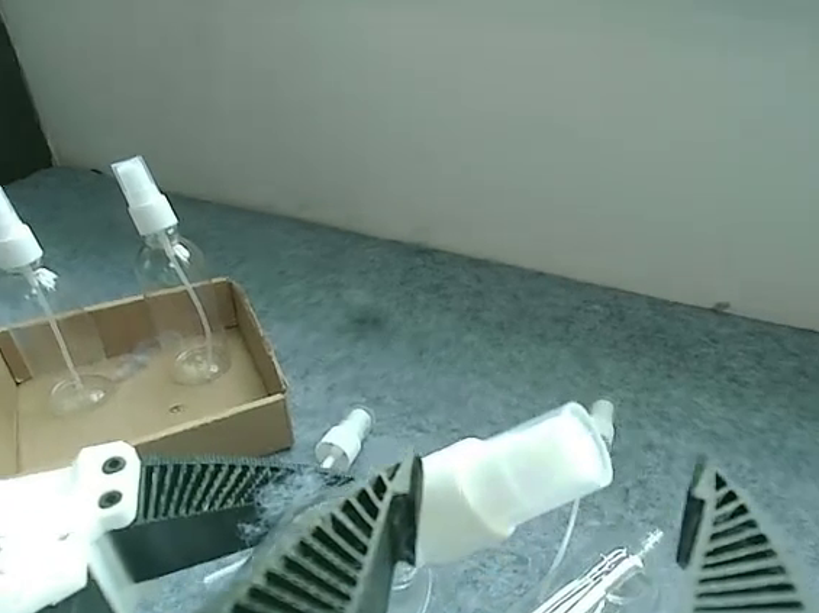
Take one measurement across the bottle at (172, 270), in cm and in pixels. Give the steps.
True span ~ 14.9 cm
Opposite edges: (133, 158), (210, 380)
Span in pixels = sqrt((210 - 133)**2 + (380 - 158)**2) = 235 px
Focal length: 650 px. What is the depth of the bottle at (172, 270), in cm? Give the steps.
Distance from the camera = focal length * true span / span in pixels = 650 * 14.9 / 235 = 41.2 cm
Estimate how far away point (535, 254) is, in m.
0.571
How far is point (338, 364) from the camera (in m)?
0.468
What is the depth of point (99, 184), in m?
0.691
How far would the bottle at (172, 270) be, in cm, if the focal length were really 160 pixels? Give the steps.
Distance from the camera = focal length * true span / span in pixels = 160 * 14.9 / 235 = 10.1 cm
